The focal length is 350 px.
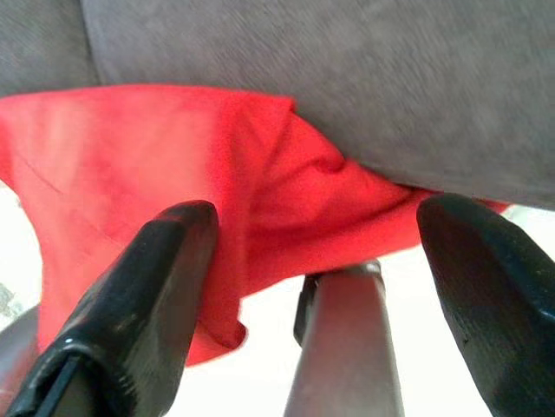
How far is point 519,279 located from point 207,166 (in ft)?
0.316

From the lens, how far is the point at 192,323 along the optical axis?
0.252 feet

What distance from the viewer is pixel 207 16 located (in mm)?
220

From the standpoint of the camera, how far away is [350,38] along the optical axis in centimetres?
19.1

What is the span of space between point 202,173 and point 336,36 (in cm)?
12.2

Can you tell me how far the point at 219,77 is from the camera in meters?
0.234

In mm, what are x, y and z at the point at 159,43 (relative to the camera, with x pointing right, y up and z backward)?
(-82, 111, -244)

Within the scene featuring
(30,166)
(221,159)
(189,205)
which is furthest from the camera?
(30,166)

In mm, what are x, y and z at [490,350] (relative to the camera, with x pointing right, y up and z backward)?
(42, -29, -67)

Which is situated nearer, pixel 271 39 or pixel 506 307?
pixel 506 307

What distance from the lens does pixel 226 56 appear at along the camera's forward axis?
22.5 cm

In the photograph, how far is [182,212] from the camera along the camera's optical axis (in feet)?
0.267

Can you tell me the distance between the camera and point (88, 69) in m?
0.295

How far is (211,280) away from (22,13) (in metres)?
0.315

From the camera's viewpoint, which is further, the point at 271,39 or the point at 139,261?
the point at 271,39

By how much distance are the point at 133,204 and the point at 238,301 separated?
0.224ft

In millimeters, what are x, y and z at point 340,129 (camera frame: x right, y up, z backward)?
(39, 44, -212)

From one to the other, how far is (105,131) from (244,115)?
7.2 cm

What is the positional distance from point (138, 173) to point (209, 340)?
0.270ft

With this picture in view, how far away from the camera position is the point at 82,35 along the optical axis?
28.3 centimetres

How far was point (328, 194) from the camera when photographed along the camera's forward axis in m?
0.194

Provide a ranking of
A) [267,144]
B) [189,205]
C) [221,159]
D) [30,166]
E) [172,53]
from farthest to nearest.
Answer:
[172,53]
[30,166]
[267,144]
[221,159]
[189,205]
